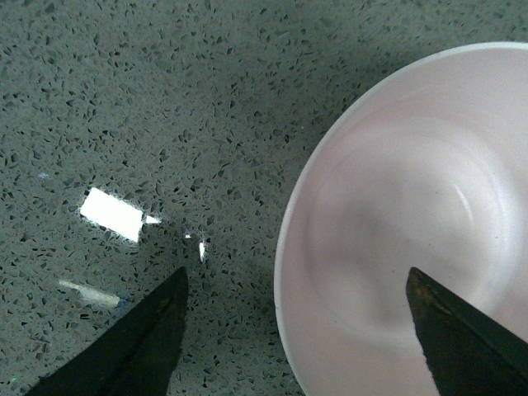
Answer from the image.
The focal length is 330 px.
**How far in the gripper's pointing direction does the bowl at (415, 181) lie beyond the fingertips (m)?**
Close to 0.037m.

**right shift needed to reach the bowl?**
yes

